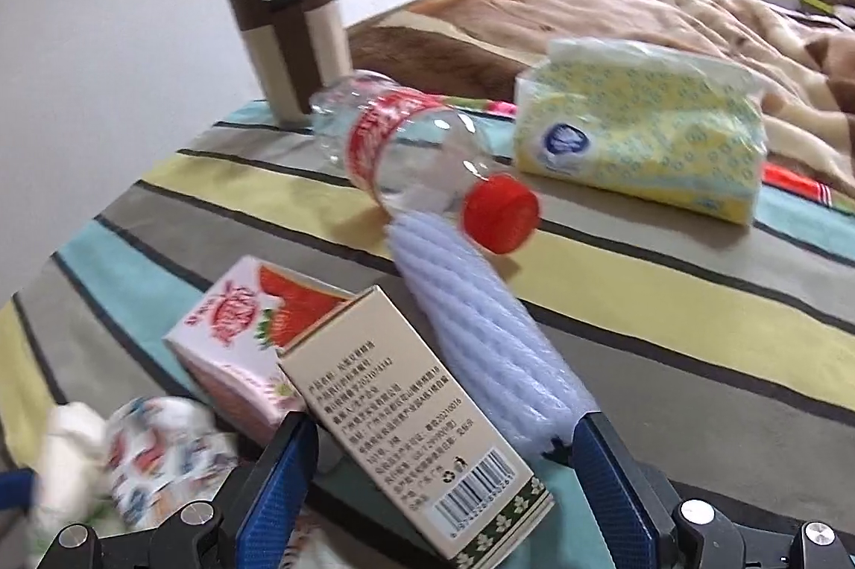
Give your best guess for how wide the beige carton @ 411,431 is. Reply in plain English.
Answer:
A gripper closing on the beige carton @ 411,431 needs an opening of about 3.0 cm.
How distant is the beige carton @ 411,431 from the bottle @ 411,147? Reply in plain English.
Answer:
The distance from the bottle @ 411,147 to the beige carton @ 411,431 is 13.0 cm.
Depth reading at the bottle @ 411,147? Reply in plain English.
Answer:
Relative to the camera, the bottle @ 411,147 sits at a depth of 18.9 cm.
